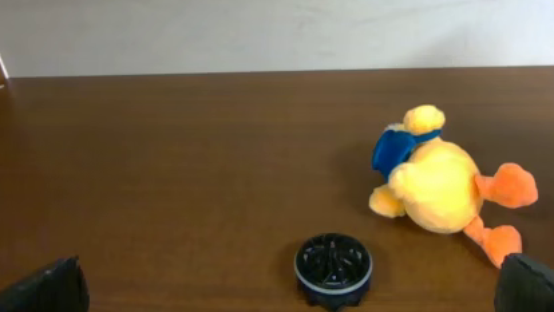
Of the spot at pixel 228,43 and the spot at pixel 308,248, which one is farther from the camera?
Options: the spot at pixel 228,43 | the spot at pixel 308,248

the spot at pixel 228,43

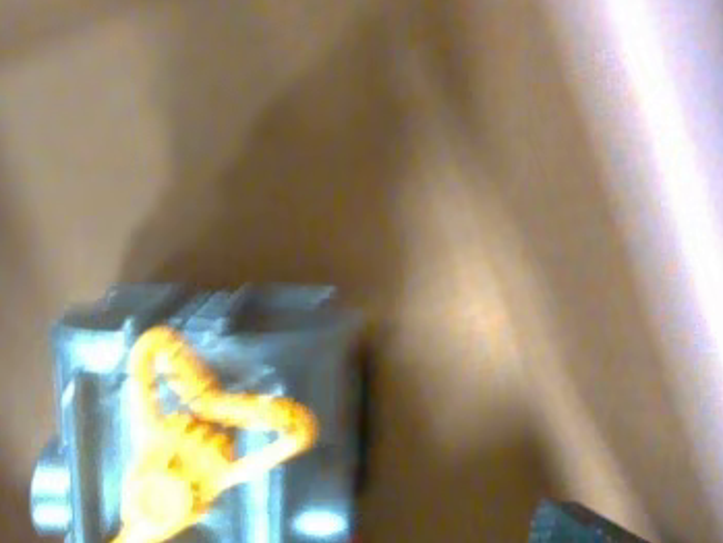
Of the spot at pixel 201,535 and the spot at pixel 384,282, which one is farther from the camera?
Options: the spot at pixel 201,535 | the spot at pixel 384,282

the spot at pixel 384,282

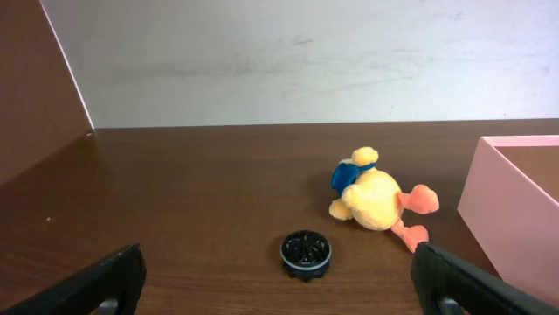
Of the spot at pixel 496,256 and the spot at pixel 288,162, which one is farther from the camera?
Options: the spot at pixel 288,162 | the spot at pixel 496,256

the spot at pixel 288,162

